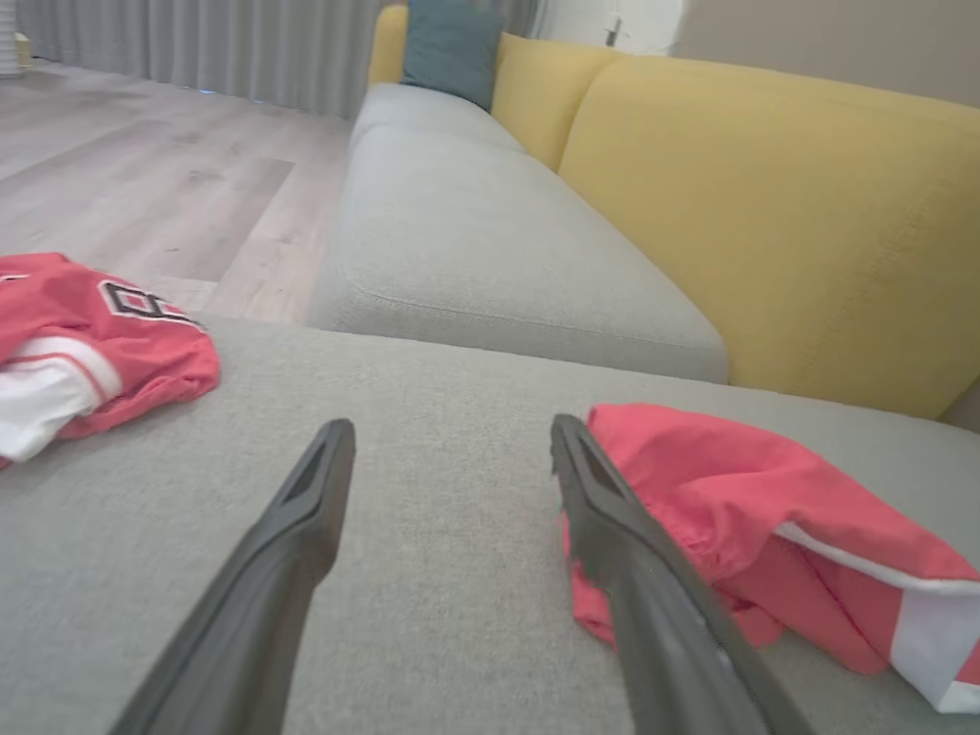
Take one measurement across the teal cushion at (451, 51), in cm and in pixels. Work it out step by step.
True size: about 44.1 cm
Edge pixels: (405, 44), (496, 58)
Size in the image = sqrt((496 - 405)^2 + (58 - 44)^2) = 92 px
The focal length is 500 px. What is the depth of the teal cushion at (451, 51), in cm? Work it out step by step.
Depth = focal length * true size / size in the image = 500 * 44.1 / 92 = 239.7 cm
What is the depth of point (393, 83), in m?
2.394
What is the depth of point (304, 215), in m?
1.658
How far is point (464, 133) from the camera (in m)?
1.518
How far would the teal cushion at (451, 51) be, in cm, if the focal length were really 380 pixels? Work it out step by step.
Depth = focal length * true size / size in the image = 380 * 44.1 / 92 = 182.2 cm
